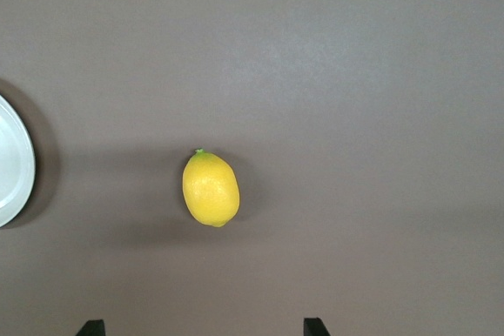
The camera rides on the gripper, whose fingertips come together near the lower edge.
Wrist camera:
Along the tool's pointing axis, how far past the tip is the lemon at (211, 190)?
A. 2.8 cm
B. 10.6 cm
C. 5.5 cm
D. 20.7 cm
D
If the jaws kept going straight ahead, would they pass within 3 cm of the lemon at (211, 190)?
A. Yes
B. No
B
